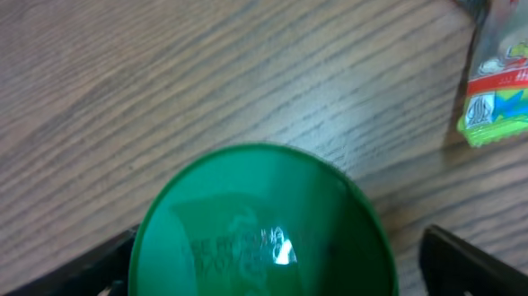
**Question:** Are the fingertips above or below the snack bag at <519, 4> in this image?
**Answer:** In the image, the fingertips are below the snack bag at <519, 4>.

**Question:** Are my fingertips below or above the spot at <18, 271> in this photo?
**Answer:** In the photo, the fingertips are above the spot at <18, 271>.

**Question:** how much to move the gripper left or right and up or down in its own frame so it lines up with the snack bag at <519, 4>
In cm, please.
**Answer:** The gripper should go 8.6 cm right and 7.0 cm up.

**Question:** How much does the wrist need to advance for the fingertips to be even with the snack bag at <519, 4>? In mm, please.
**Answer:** The snack bag at <519, 4>: 45 mm.

